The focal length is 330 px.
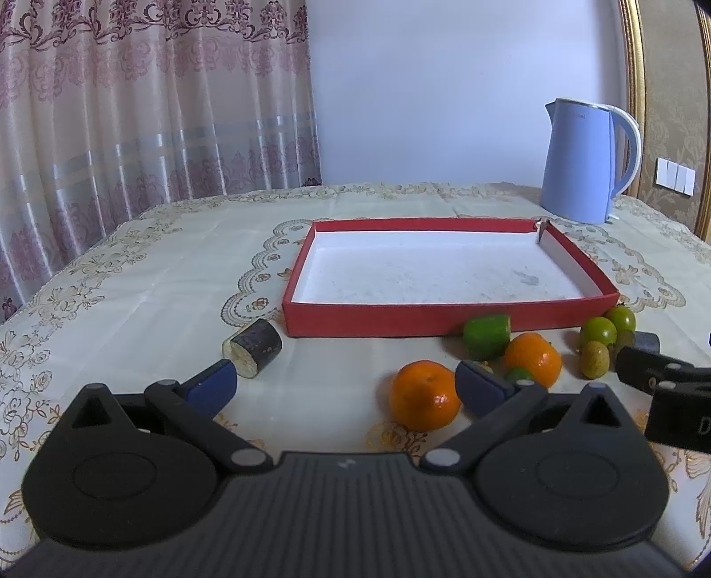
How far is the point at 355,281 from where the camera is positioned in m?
0.34

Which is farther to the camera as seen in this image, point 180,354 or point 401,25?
point 401,25

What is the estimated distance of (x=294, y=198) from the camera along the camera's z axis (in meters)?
0.64

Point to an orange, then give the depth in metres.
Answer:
[425, 396], 0.173 metres

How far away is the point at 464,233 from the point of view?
0.40 meters

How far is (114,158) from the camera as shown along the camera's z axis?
69.3 cm

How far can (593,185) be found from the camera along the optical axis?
0.46m

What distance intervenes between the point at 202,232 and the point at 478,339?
461mm

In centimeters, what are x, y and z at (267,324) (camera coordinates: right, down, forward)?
(-5.9, 3.2, 24.0)

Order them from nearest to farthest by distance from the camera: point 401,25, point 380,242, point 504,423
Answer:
point 504,423 → point 380,242 → point 401,25

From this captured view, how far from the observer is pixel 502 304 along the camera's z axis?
235 millimetres

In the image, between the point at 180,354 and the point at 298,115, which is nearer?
the point at 180,354

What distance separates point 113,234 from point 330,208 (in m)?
0.47

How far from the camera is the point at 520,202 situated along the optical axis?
22.91 inches

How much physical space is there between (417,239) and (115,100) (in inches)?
34.05

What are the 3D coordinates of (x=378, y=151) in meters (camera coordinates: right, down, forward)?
(0.125, -0.515, 1.239)

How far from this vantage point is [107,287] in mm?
362

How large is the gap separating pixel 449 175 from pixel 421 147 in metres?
0.15
